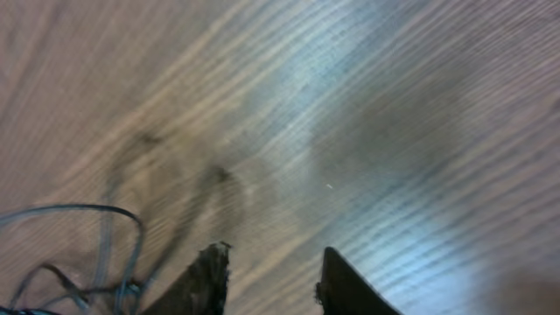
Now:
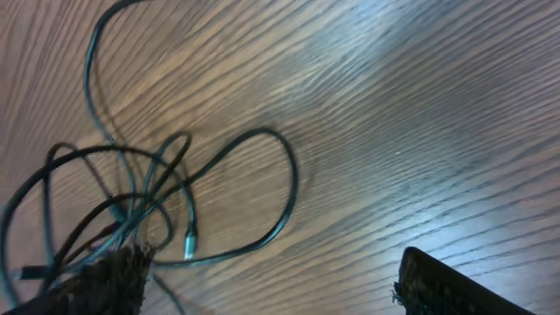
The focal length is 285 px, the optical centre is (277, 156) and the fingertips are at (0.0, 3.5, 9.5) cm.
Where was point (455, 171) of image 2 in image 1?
[377, 196]
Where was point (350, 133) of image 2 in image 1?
[287, 171]
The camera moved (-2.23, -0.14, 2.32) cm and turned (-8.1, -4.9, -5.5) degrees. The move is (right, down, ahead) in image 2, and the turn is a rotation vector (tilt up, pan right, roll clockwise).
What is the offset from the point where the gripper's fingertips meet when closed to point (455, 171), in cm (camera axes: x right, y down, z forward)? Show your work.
Match in image 1: (377, 196)
Lens distortion: small
Corrected for the turn = (377, 196) rotated by (8.1, 4.9, 5.5) degrees = (401, 167)
Parallax in x = 401 - 455 = -54 px
Pixels from centre = 401 - 277 = 124 px
Depth = (focal length × move right - pixels from centre × move ahead) / parallax = (285 × (-2.23) - 124 × 2.32) / (-54) = (-635.55 - 287.68) / (-54) = -923.23 / (-54) = 17.1 cm
Right of the camera = (x - centre x) × depth / focal length = (455 - 277) × 17.1 / 285 = 10.7 cm
Down from the camera = (y - centre y) × depth / focal length = (171 - 156) × 17.1 / 285 = 0.9 cm
From the fingertips = (right, down, depth) - fingertips = (10.7, 0.9, 17.1) - (0.0, 3.5, 9.5) = (10.7, -2.6, 7.6) cm
Would the fingertips close on that exact spot? no
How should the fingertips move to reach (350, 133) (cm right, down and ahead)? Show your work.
Match in image 1: (287, 171)
Lens distortion: small
Corrected for the turn = (287, 171) rotated by (8.1, 4.9, 5.5) degrees = (312, 133)
Parallax in x = 312 - 350 = -38 px
Pixels from centre = 312 - 277 = 35 px
Depth = (focal length × move right - pixels from centre × move ahead) / parallax = (285 × (-2.23) - 35 × 2.32) / (-38) = (-635.55 - 81.2) / (-38) = -716.75 / (-38) = 18.9 cm
Right of the camera = (x - centre x) × depth / focal length = (350 - 277) × 18.9 / 285 = 4.8 cm
Down from the camera = (y - centre y) × depth / focal length = (133 - 156) × 18.9 / 285 = -1.5 cm
From the fingertips = (right, down, depth) - fingertips = (4.8, -1.5, 18.9) - (0.0, 3.5, 9.5) = (4.8, -5.0, 9.4) cm
Would the fingertips close on that exact spot? no
